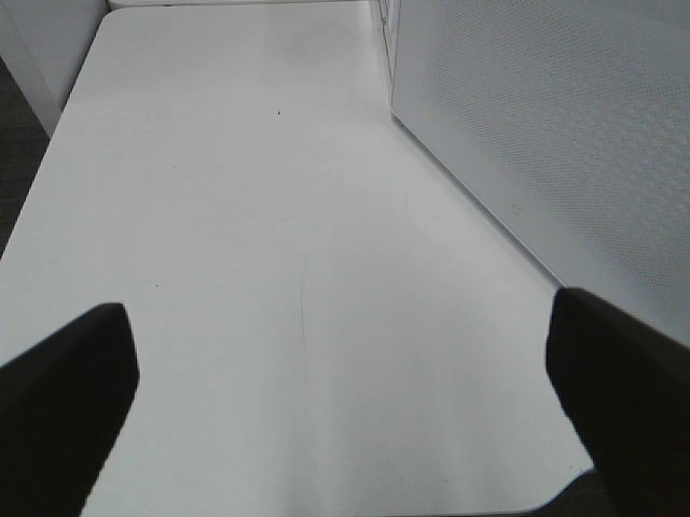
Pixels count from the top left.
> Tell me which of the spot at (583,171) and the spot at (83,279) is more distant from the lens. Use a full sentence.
Seen from the camera, of the spot at (583,171) and the spot at (83,279) the further one is the spot at (83,279).
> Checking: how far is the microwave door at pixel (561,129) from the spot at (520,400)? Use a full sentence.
The microwave door at pixel (561,129) and the spot at (520,400) are 18.4 cm apart.
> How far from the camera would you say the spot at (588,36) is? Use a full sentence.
The camera is separated from the spot at (588,36) by 30.2 cm.
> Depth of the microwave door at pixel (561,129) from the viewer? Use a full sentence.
The depth at the microwave door at pixel (561,129) is 34.8 cm.
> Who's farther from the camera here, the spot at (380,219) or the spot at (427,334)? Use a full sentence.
Between the spot at (380,219) and the spot at (427,334), the one lying at greater depth is the spot at (380,219).
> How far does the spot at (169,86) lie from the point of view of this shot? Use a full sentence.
The spot at (169,86) is at a depth of 60.5 cm.
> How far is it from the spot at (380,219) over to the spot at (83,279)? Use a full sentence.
Between the spot at (380,219) and the spot at (83,279), the distance is 25.3 cm.
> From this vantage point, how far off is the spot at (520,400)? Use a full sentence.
From where the picture was taken, the spot at (520,400) is about 36.8 cm away.
